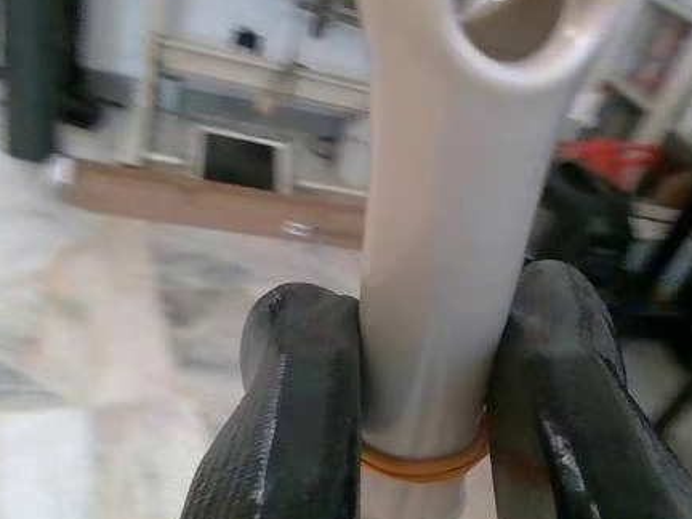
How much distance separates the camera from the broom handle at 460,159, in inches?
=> 2.8
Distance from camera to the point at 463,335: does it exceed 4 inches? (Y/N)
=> N.
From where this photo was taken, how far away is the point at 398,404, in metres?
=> 0.089
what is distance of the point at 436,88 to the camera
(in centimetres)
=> 6.4
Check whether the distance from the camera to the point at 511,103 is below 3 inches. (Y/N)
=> Y.
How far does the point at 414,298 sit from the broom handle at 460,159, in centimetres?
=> 2.0
